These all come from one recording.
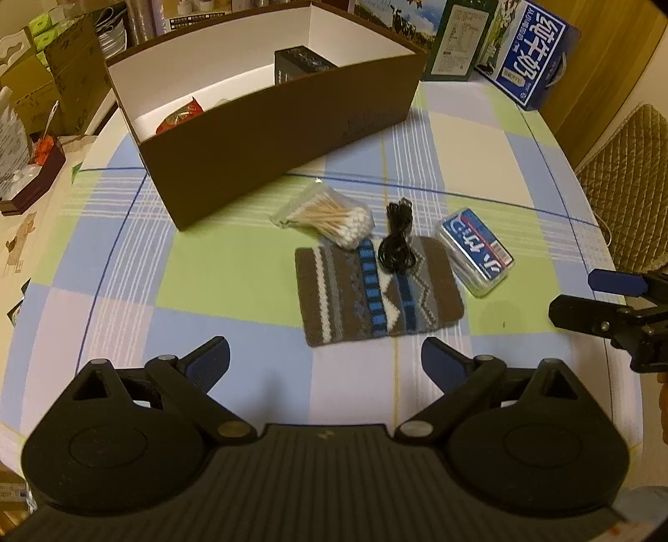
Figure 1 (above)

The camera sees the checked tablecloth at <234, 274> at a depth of 27.1cm.
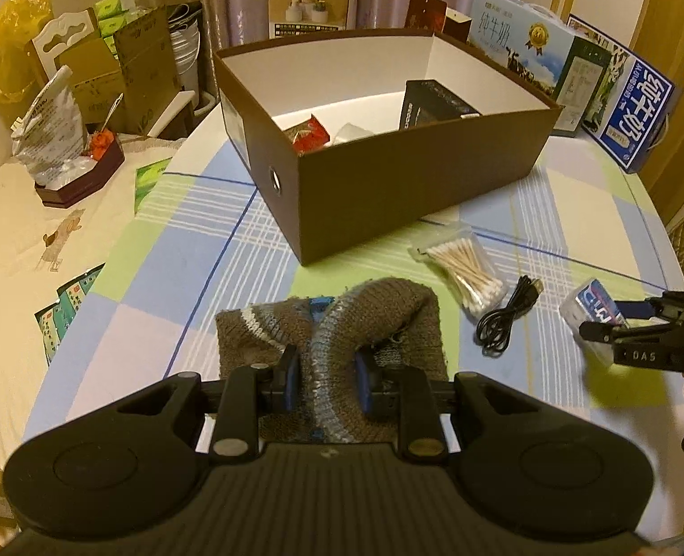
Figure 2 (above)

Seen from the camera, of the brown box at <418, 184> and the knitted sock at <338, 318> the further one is the brown box.
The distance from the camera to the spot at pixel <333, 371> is 13.2cm.
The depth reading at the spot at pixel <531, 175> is 39.3cm.
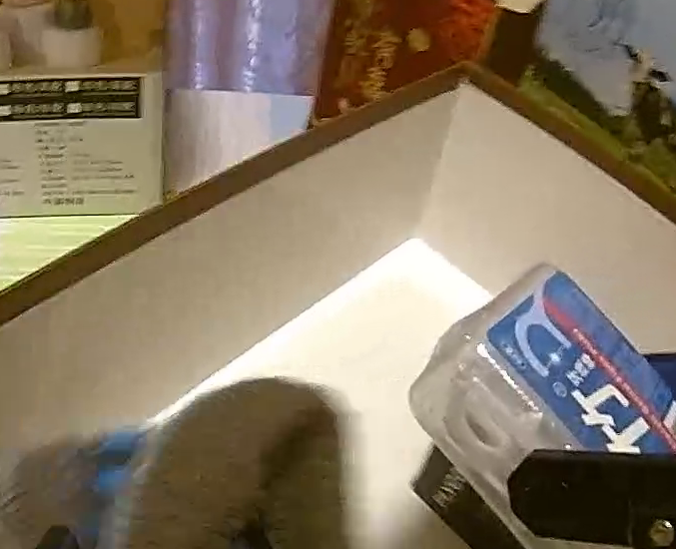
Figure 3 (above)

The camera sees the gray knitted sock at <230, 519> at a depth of 13.5cm.
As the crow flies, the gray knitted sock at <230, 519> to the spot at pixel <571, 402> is 7.7cm.
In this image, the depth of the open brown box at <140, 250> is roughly 23.5cm.
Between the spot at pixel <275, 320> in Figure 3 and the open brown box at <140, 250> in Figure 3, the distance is 11.7cm.
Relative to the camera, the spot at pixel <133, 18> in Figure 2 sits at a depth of 72.8cm.
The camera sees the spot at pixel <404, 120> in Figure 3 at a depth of 33.0cm.
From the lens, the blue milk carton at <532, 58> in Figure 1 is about 39.2cm away.
